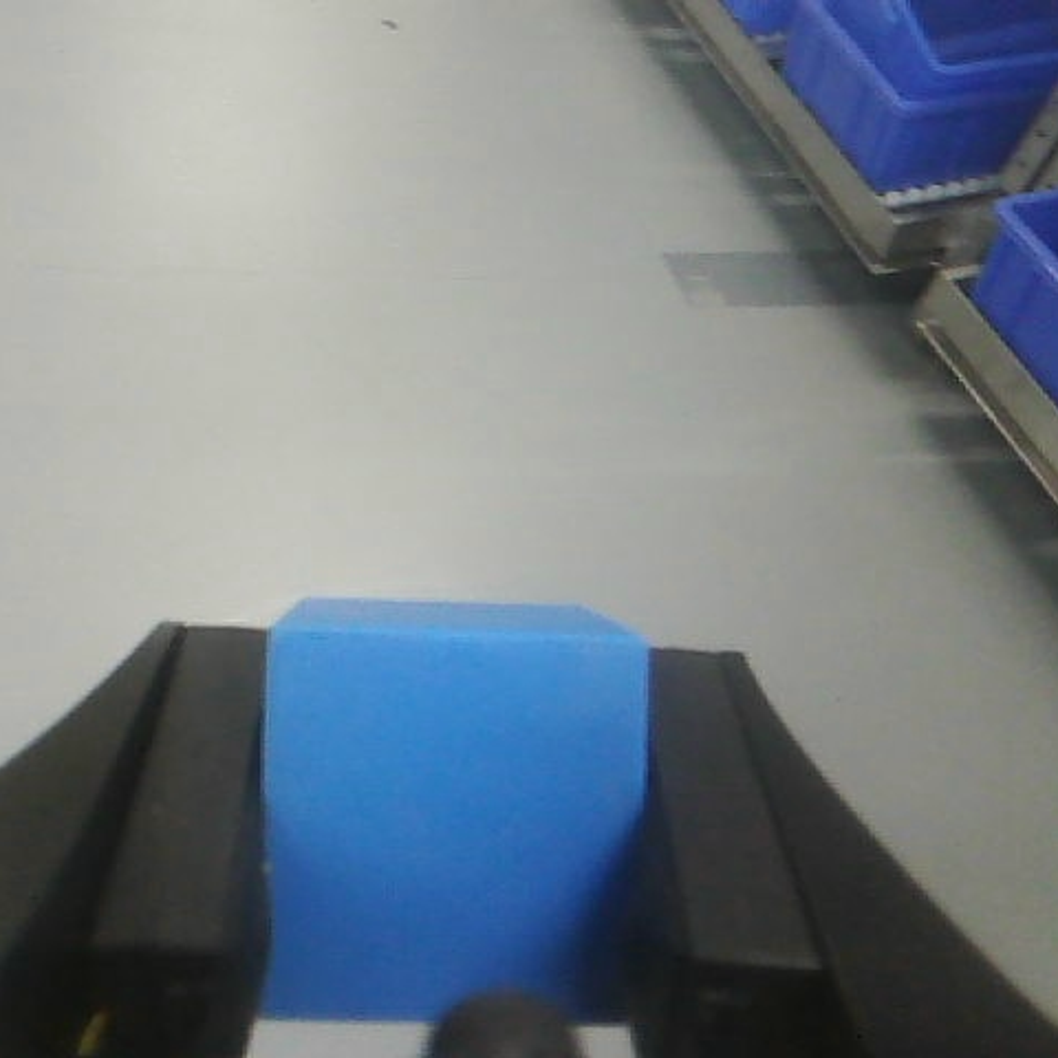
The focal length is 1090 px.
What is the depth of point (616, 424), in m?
1.556
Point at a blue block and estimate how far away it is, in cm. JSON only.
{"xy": [457, 827], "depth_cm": 9.9}
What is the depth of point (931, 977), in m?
0.071
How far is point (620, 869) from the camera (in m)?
0.100
